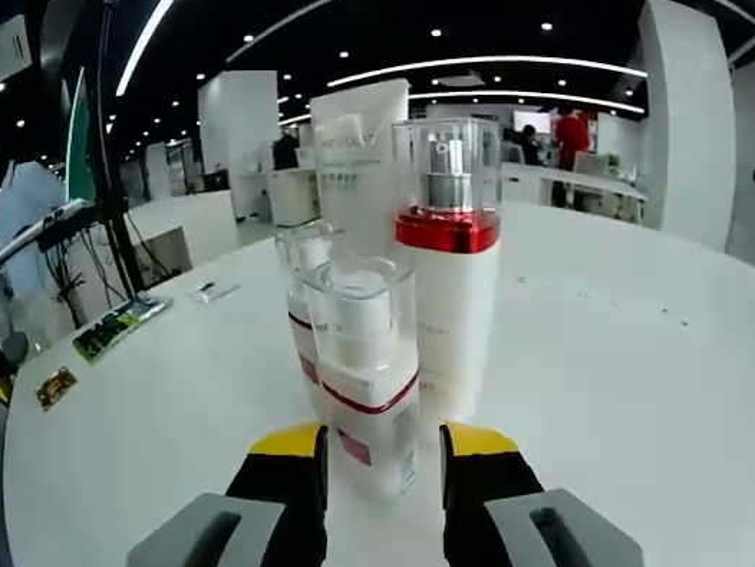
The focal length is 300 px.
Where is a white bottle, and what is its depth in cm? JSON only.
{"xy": [362, 310], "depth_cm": 8.4}
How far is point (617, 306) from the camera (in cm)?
27.0
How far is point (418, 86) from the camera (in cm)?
464.6
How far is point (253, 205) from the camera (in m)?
3.971
